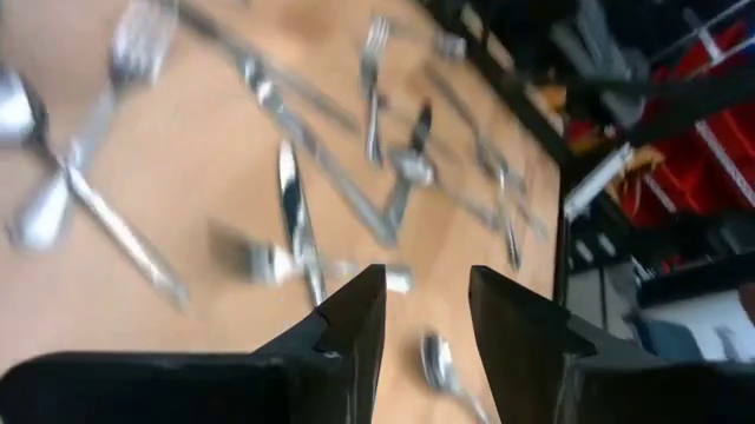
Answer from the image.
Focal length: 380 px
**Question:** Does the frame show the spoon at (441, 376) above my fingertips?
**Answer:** no

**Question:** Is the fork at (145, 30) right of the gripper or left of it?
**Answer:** left

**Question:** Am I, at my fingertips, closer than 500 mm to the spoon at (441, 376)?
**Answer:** yes

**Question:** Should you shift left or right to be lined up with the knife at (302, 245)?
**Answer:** left

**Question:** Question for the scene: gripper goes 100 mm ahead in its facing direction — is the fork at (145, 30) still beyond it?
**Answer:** yes

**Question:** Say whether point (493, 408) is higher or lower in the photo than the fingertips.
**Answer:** lower

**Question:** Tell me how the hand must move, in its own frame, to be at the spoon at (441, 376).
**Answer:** 38 mm to the right, 171 mm down, 149 mm forward

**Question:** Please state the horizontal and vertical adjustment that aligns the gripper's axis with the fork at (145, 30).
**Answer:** 187 mm to the left, 90 mm up

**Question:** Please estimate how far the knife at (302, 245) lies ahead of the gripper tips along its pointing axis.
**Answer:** approximately 171 mm

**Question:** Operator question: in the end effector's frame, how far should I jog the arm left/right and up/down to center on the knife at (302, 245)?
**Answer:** 71 mm to the left, 66 mm down

